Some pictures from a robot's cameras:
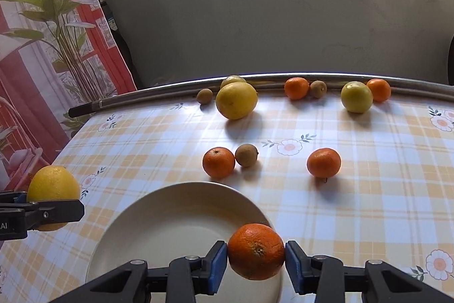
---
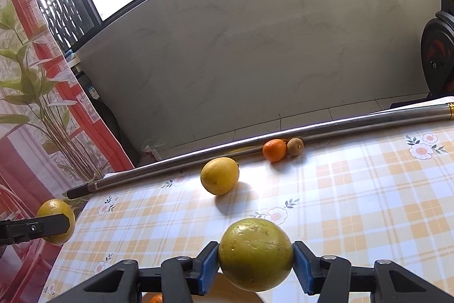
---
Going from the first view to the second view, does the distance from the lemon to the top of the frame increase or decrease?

increase

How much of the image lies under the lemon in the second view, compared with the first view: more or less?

less

